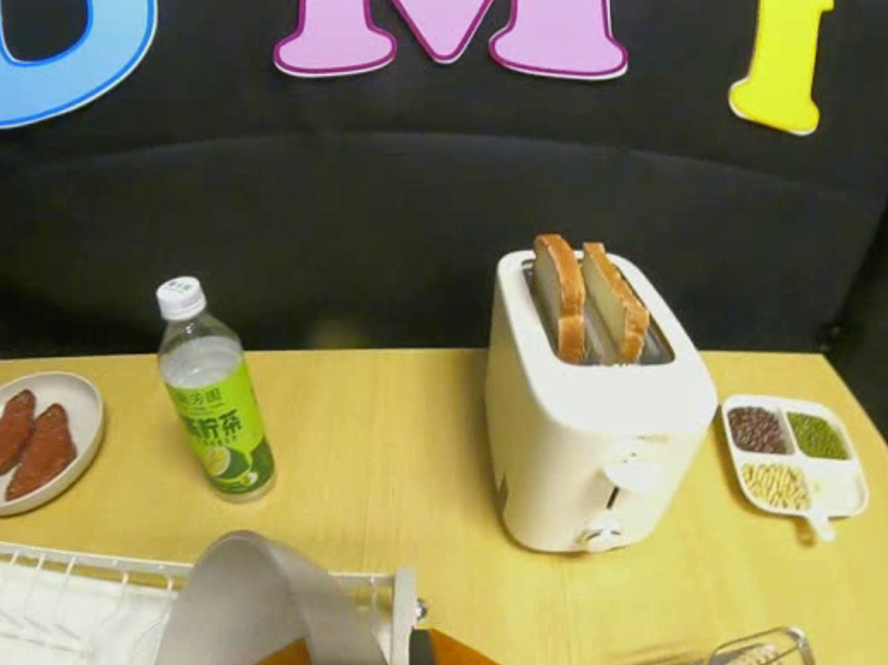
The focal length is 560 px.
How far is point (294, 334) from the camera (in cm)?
65.0
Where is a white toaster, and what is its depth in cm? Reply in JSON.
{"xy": [595, 427], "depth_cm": 29.3}
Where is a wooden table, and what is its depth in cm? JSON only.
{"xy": [385, 459], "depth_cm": 47.6}
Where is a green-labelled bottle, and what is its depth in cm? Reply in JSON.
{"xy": [217, 390], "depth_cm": 35.5}
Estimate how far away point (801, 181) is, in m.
0.52
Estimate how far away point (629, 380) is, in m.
0.30
